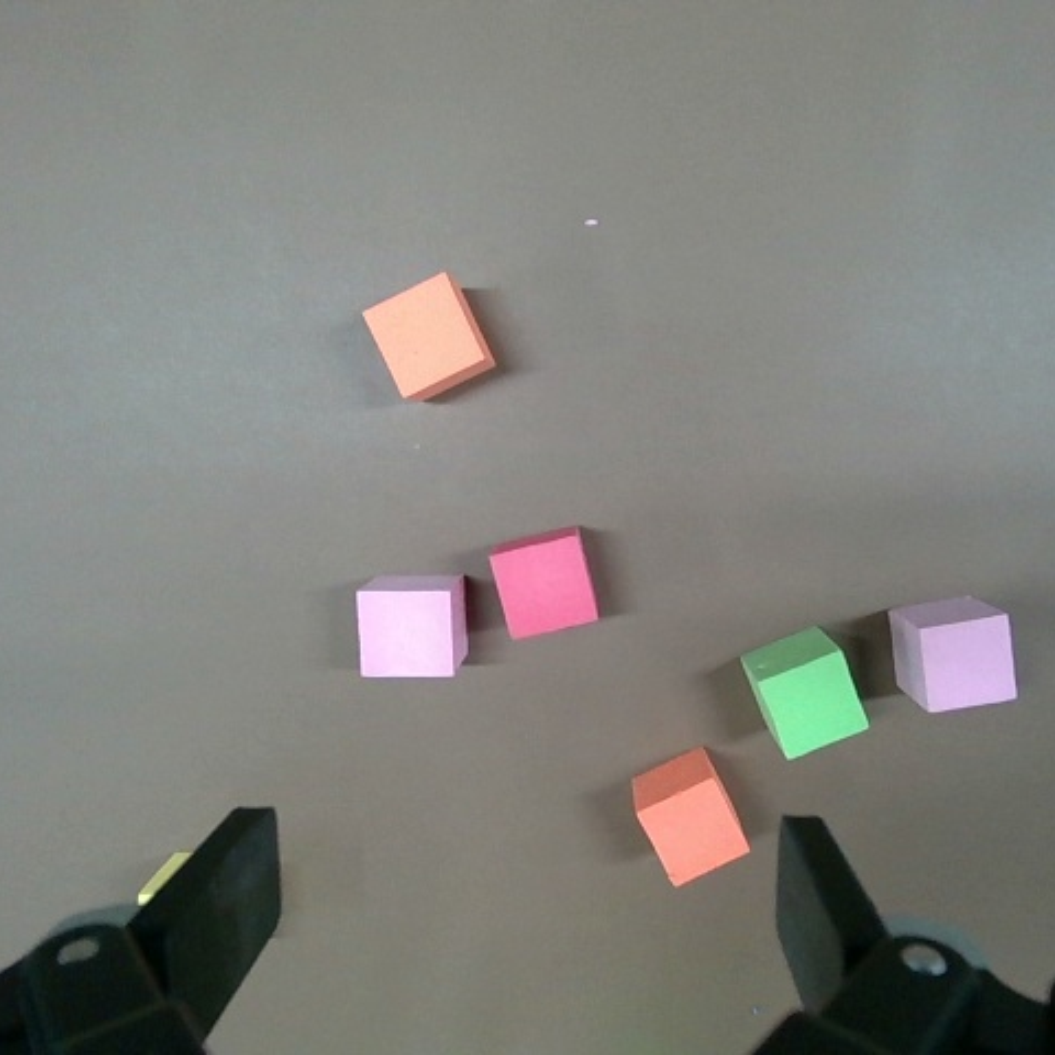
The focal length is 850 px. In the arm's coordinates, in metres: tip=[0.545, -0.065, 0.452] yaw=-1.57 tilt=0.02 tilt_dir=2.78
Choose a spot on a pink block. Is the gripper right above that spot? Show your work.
Pink block: at (543, 576)
Where the gripper would land: (571, 569)
Gap right in the image ≈ -0.018 m
Gap up in the image ≈ -0.005 m
Image right, in the arm's axes = (cos(yaw), sin(yaw)) = (cos(-1.57), sin(-1.57)) = (0.001, -1.000)
Image up, in the arm's axes = (-sin(yaw), cos(yaw)) = (1.000, 0.001)
Move = gap right × image right + gap up × image up = -0.018 × (0.001, -1.000) + (-0.005) × (1.000, 0.001) = (-0.005, 0.018) m
Target = tip + move = (0.545, -0.065) + (-0.005, 0.018) = (0.540, -0.047) m
Distance to move = √((-0.005)² + 0.018²) = 0.019 m
Lined up (within 0.02 m)? 0.019 < 0.02, so yes
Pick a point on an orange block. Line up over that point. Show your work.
Orange block: at (431, 341)
Where the gripper would land: (571, 569)
Gap right in the image ≈ -0.085 m
Gap up in the image ≈ 0.148 m
Image right, in the arm's axes = (cos(yaw), sin(yaw)) = (cos(-1.57), sin(-1.57)) = (0.001, -1.000)
Image up, in the arm's axes = (-sin(yaw), cos(yaw)) = (1.000, 0.001)
Move = gap right × image right + gap up × image up = -0.085 × (0.001, -1.000) + 0.148 × (1.000, 0.001) = (0.148, 0.085) m
Target = tip + move = (0.545, -0.065) + (0.148, 0.085) = (0.693, 0.020) m
Distance to move = √(0.148² + 0.085²) = 0.171 m
Already lined up (within 0.02 m)? 0.171 ≥ 0.02, so no
